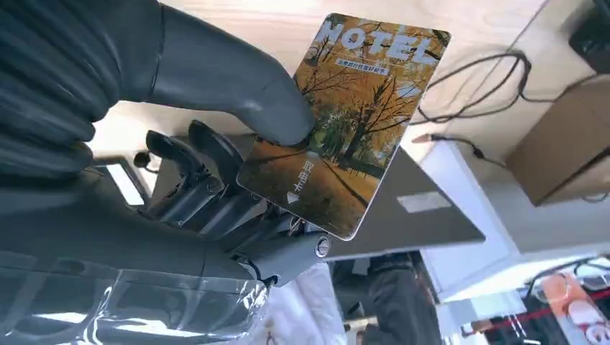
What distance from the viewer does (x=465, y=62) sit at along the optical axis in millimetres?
388

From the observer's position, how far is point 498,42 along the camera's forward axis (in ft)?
1.21

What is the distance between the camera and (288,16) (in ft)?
1.02

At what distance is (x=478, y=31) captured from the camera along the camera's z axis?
0.35 metres

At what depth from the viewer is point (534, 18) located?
0.35 m

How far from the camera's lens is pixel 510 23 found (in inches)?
13.84
